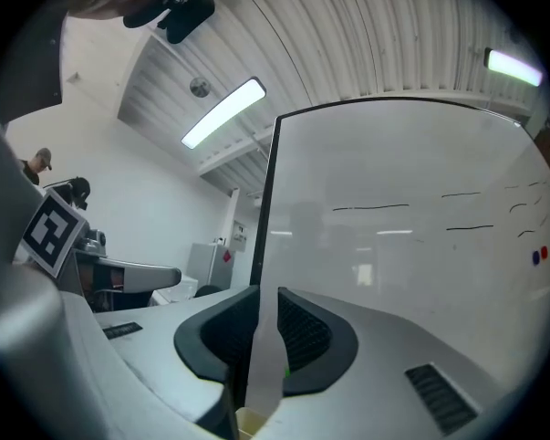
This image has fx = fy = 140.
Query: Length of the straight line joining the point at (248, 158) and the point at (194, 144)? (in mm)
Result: 1019 millimeters
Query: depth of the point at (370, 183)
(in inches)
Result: 8.3 inches
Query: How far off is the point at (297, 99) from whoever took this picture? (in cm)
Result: 129.4 centimeters
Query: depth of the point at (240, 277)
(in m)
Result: 2.906 meters
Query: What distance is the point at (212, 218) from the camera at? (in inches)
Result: 106.1 inches
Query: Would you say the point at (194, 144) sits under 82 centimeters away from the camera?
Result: no
